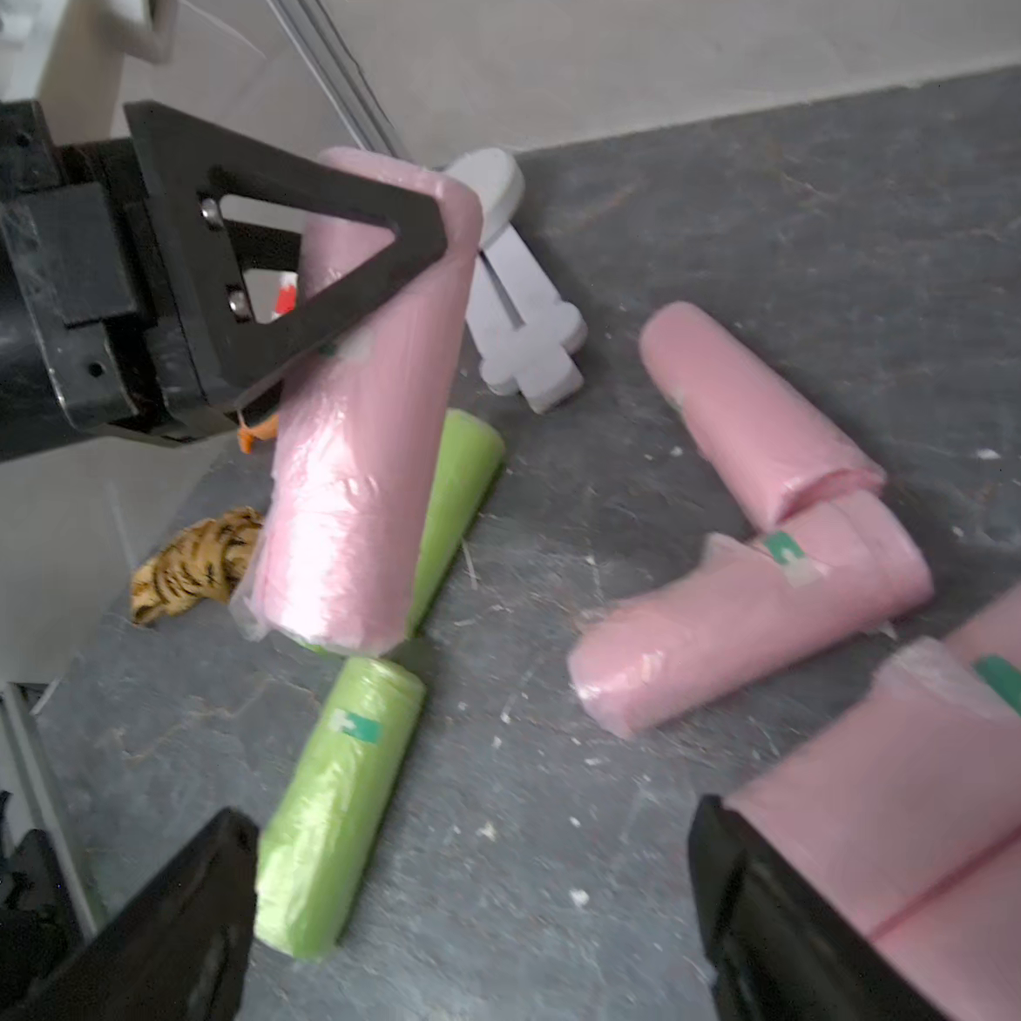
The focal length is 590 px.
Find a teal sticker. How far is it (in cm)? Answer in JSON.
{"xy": [1012, 685], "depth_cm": 18.4}
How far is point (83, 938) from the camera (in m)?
0.377
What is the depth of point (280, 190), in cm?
15.2
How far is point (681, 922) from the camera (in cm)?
23.0
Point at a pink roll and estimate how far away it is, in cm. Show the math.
Position in the image: (780, 452)
Opposite edges: (711, 461), (787, 381)
Span in pixels = √((787 − 711)² + (461 − 381)²) = 110 px
Actual span ≈ 5.4 cm
Distance = focal length × actual span / span in pixels = 590 × 5.4 / 110 = 29.0 cm
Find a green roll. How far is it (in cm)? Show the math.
Position in the image: (321, 830)
Opposite edges: (287, 790), (380, 822)
Span in pixels = √((380 − 287)² + (822 − 790)²) = 98 px
Actual span ≈ 5.0 cm
Distance = focal length × actual span / span in pixels = 590 × 5.0 / 98 = 30.1 cm
